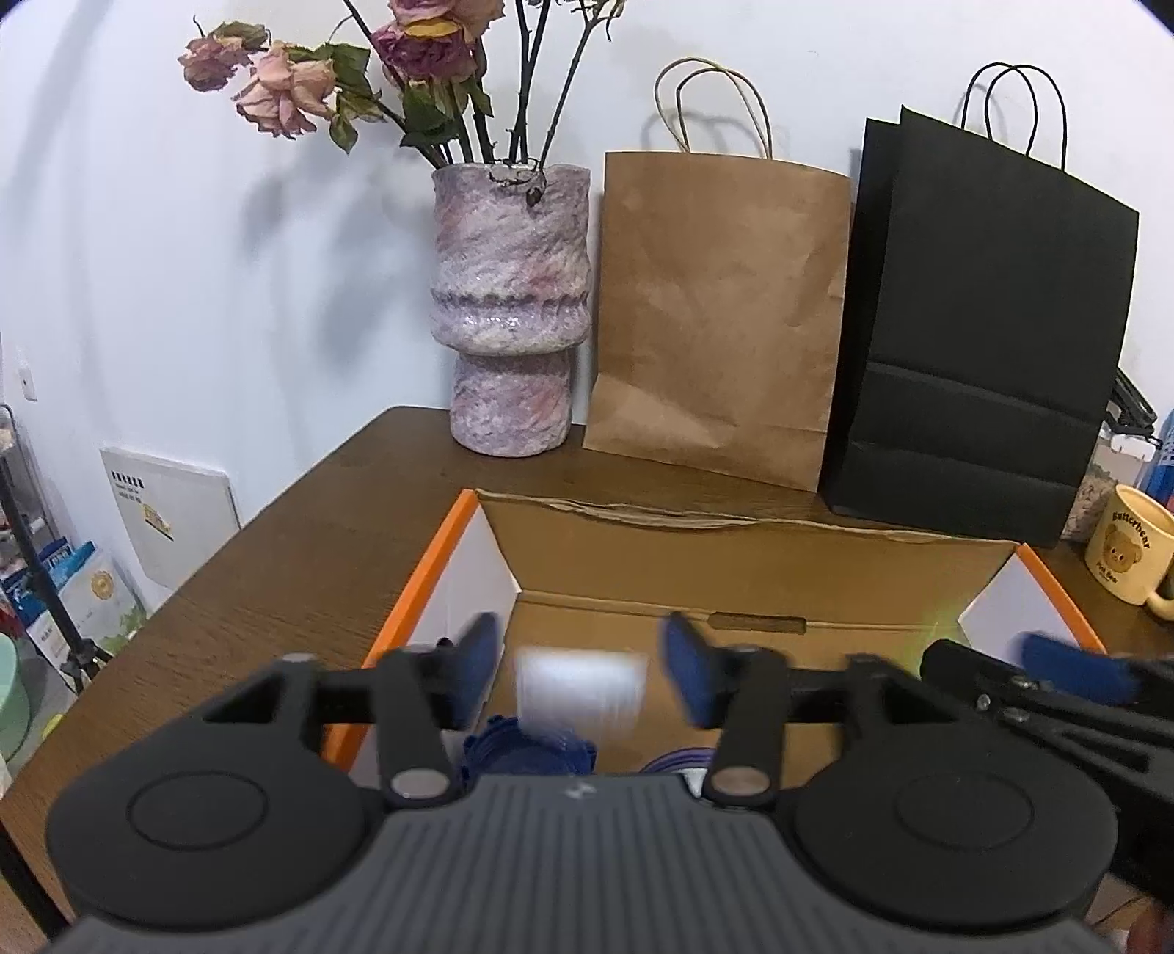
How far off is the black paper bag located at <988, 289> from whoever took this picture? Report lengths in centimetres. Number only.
31.4
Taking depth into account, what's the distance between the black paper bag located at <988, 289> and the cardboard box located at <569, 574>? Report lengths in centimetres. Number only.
37.7
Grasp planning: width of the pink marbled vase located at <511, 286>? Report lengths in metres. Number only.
0.128
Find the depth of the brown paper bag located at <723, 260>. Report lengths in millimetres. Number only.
402
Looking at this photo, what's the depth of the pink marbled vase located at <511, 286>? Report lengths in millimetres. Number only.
382
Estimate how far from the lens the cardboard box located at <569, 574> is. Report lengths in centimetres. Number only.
30.1
